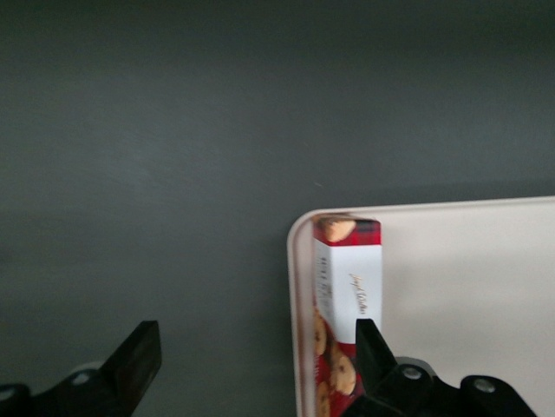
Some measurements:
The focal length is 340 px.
From the fingertips, the distance to the red cookie box @ (347,278) comes to 90 mm.
The distance separating the pale tray @ (468,296) from the fingertips is 256 mm.
